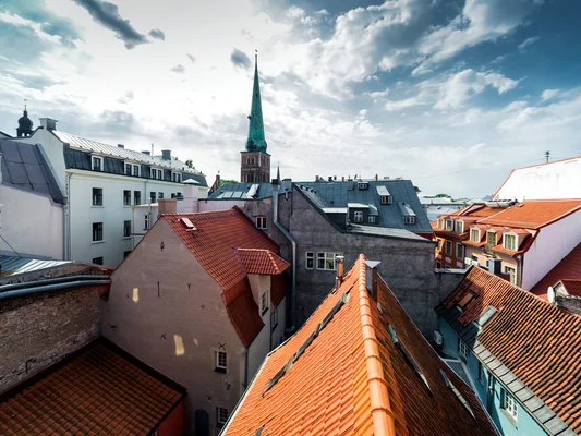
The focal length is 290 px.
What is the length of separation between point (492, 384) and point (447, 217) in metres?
25.9

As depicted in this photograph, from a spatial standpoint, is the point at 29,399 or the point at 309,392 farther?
the point at 29,399

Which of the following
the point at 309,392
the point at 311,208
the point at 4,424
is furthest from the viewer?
the point at 311,208

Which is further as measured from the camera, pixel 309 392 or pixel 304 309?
pixel 304 309

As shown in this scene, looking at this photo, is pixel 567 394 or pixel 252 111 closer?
pixel 567 394

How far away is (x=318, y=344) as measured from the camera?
7.51m

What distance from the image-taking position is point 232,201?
74.8 ft

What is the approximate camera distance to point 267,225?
20.9 meters

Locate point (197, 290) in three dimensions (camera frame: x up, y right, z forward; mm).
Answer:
(-3046, -3848, 12280)

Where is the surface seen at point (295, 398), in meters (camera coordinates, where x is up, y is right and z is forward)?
(-3.77, 0.13, 6.03)

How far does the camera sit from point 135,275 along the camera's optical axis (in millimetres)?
13017

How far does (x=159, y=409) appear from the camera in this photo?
37.3 ft

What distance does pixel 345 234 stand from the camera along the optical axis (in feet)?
64.2

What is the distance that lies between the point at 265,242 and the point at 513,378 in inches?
564

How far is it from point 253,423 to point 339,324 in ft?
9.97

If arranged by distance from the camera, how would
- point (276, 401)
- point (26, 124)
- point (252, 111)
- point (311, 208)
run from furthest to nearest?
point (252, 111) → point (26, 124) → point (311, 208) → point (276, 401)

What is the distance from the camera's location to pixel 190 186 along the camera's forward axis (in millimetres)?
21959

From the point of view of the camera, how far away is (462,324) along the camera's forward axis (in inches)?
597

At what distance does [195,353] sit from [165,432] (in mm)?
2882

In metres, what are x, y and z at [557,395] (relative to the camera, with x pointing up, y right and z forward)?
(-5.88, 8.87, 9.18)

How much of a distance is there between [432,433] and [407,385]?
2.73 feet

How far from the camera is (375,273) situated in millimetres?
10112

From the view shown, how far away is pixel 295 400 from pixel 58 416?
873 cm
